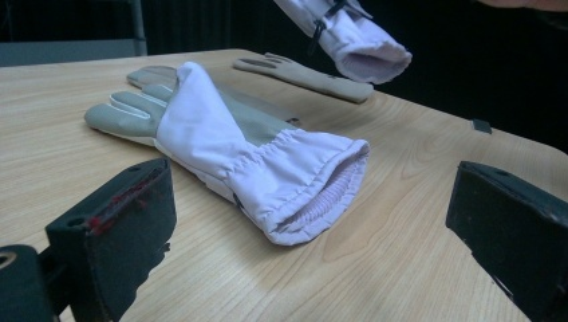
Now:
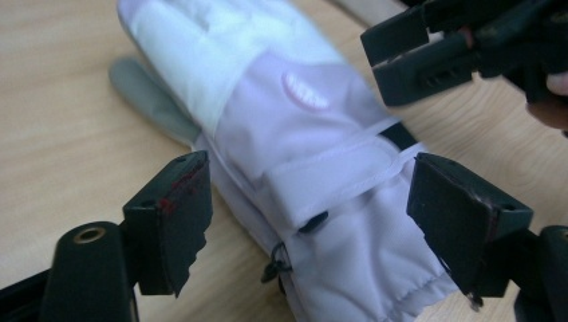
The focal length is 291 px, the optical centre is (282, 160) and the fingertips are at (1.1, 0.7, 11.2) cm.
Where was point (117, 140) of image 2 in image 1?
[88, 154]
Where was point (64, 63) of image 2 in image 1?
[44, 119]
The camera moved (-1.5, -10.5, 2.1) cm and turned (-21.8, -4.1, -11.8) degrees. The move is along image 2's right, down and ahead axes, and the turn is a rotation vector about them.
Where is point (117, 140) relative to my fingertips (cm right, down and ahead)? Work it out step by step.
Match in image 1: (88, 154)
Lens distortion: small
Without the rotation = (88, 154) rotated by (21.8, 4.1, 11.8) degrees = (115, -2)
Parallax in y = -2 - 140 = -142 px
Pixels from centre = -2 - 160 = -162 px
Depth = (focal length × move down - pixels from centre × move ahead) / parallax = (291 × (-10.5) - (-162) × 2.1) / (-142) = (-3055.5 - (-340.2)) / (-142) = -2715.3 / (-142) = 19.1 cm
Right of the camera = (x - centre x) × depth / focal length = (117 - 282) × 19.1 / 291 = -10.8 cm
Down from the camera = (y - centre y) × depth / focal length = (140 - 160) × 19.1 / 291 = -1.3 cm
Offset = (right, down, depth) - fingertips = (-10.8, -1.3, 19.1) - (1.1, 0.7, 11.2) = (-11.9, -2.0, 7.9) cm
Between the fingers? no
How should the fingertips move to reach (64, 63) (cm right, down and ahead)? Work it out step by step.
Match in image 1: (44, 119)
Lens distortion: small
Without the rotation = (44, 119) rotated by (21.8, 4.1, 11.8) degrees = (67, -55)
Parallax in y = -55 - 63 = -118 px
Pixels from centre = -55 - 160 = -215 px
Depth = (focal length × move down - pixels from centre × move ahead) / parallax = (291 × (-10.5) - (-215) × 2.1) / (-118) = (-3055.5 - (-451.5)) / (-118) = -2604 / (-118) = 22.1 cm
Right of the camera = (x - centre x) × depth / focal length = (64 - 282) × 22.1 / 291 = -16.6 cm
Down from the camera = (y - centre y) × depth / focal length = (63 - 160) × 22.1 / 291 = -7.4 cm
Offset = (right, down, depth) - fingertips = (-16.6, -7.4, 22.1) - (1.1, 0.7, 11.2) = (-17.7, -8.1, 10.9) cm
Between the fingers? no
